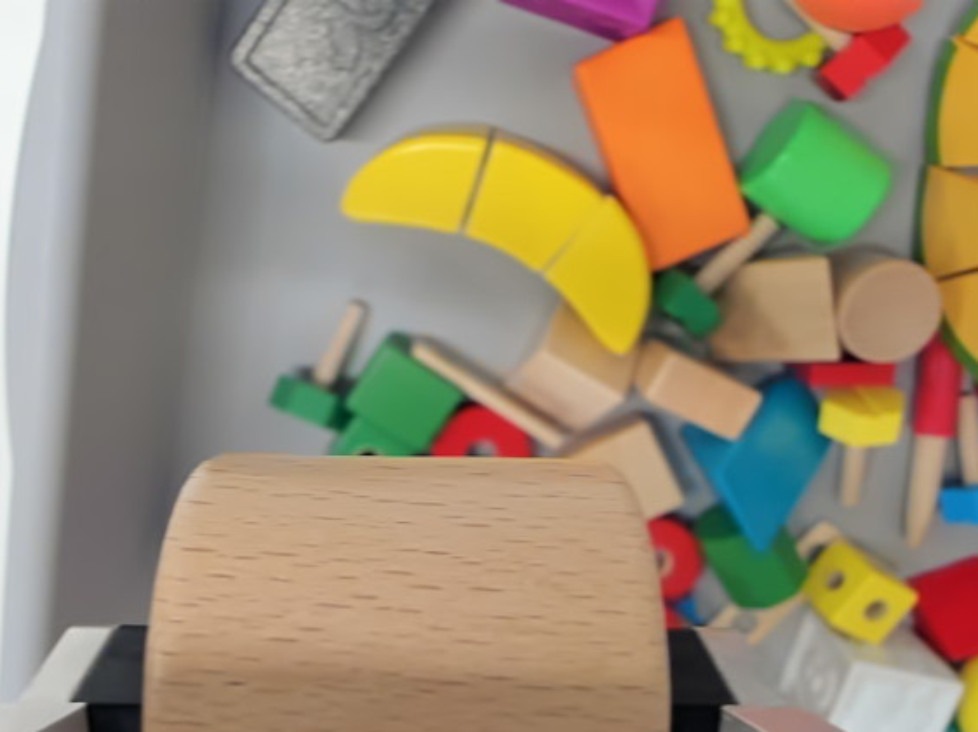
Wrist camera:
The green cylinder near (810, 173) — how wide is it in reality in inches? Roughly is fine. Digits only.
2
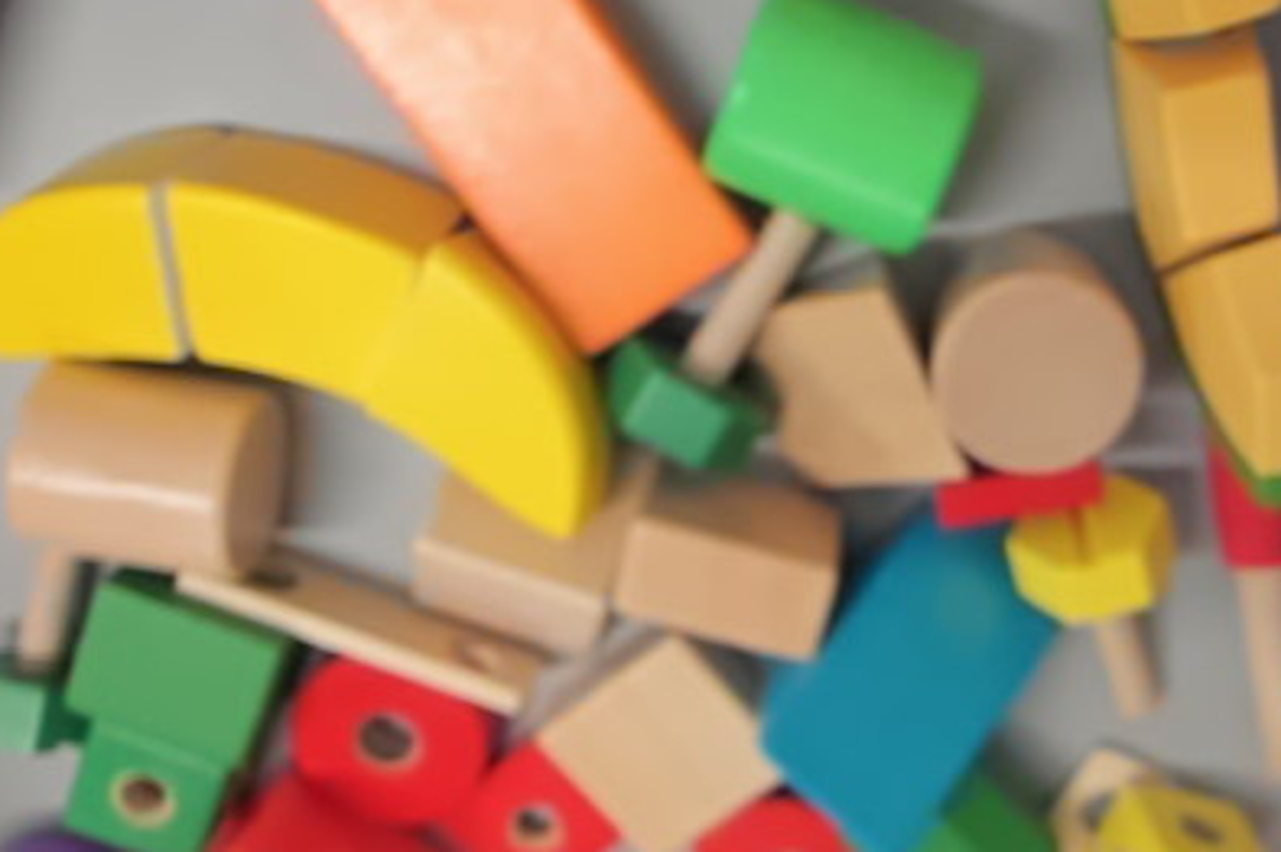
The plain wooden cube near (729, 557) — how wide is it in reality in inches? Roughly is fine. Digits only.
2
